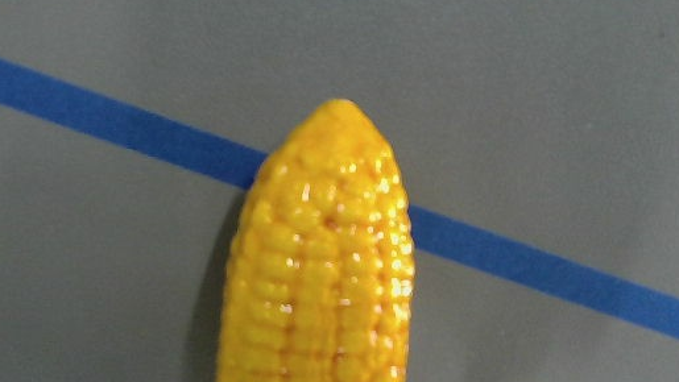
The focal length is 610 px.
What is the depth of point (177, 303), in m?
0.148
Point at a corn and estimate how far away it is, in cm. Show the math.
Location: (314, 340)
Opposite edges: (225, 284), (409, 300)
Apparent span = √((409 - 225)² + (300 - 284)²) = 185 px
Actual span ≈ 3.6 cm
Distance from the camera = focal length × actual span / apparent span = 610 × 3.6 / 185 = 11.9 cm
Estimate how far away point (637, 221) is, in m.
0.150
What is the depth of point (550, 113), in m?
0.144
